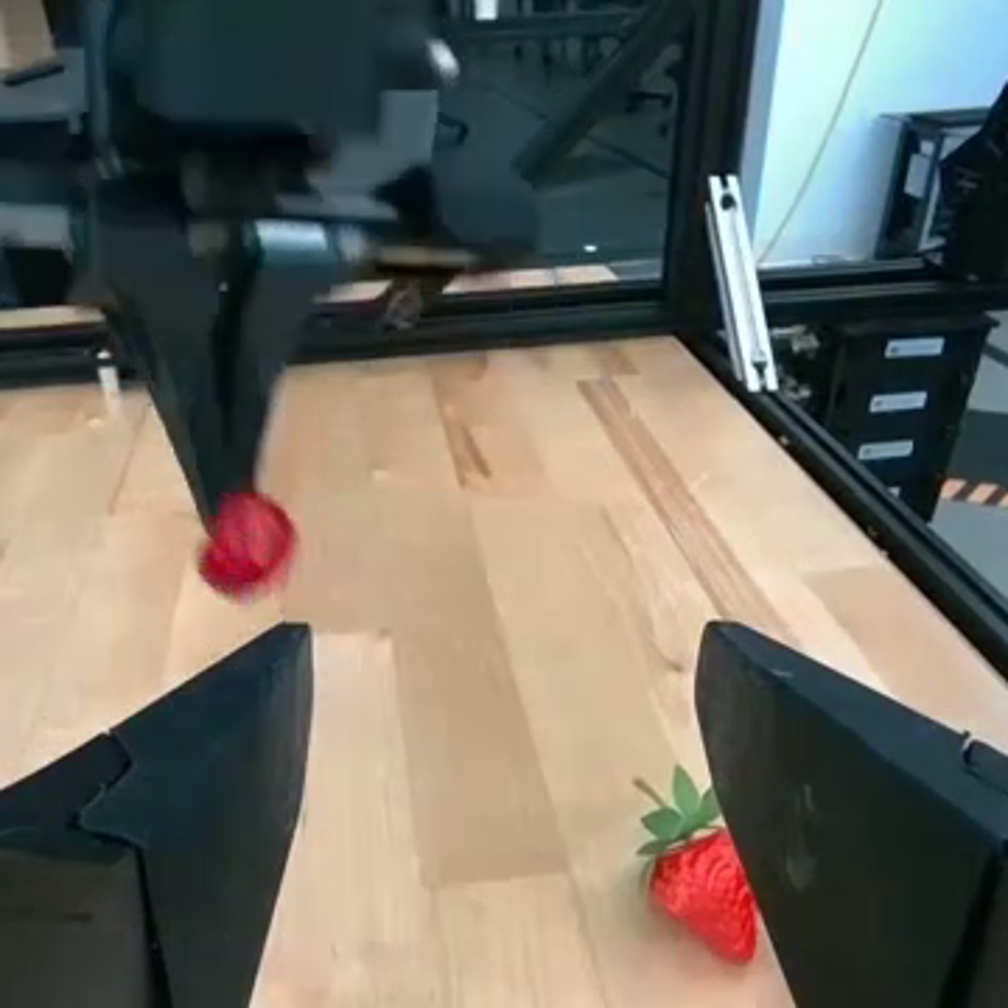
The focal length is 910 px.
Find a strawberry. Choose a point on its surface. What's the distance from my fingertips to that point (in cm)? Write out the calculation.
Where the fingertips would meet: pixel (512, 672), depth ≈ 11.0 cm
Strawberry: pixel (247, 550), depth ≈ 21.7 cm
Ahead = object depth − fingertip depth = 21.7 − 11.0 = 10.7 cm
Right of the fingertips ≈ -5.3 cm
Down from the fingertips ≈ -1.0 cm
Total distance = √(ahead² + right² + down²) = √(10.7² + (-5.3)² + (-1.0)²) = 12.0 cm
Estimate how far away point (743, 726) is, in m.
0.094
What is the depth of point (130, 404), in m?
0.603
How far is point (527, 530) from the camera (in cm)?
45.3
